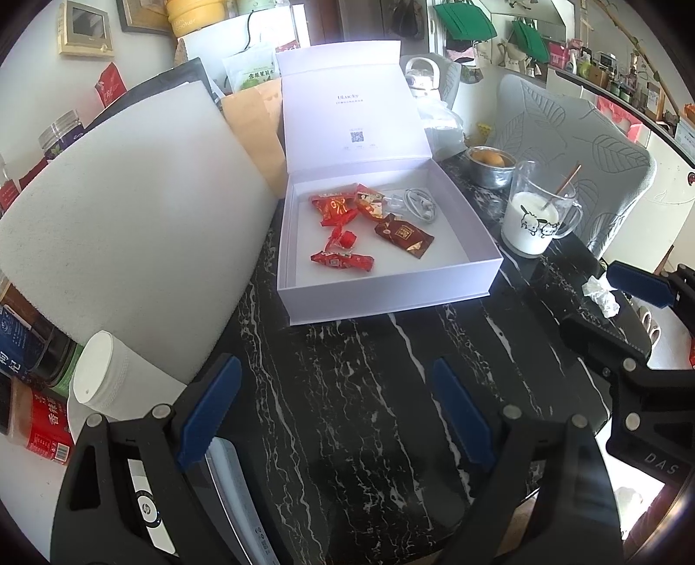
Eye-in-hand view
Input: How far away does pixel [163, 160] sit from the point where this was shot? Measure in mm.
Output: Close to 195 mm.
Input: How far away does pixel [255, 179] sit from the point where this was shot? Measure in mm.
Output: Close to 370 mm.
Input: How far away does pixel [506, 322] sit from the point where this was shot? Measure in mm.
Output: Close to 247 mm.
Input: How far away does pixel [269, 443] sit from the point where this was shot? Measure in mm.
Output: Close to 202 mm.
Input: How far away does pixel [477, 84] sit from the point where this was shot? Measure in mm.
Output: Close to 1580 mm.
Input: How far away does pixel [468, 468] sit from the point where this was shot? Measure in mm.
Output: Close to 165 mm.
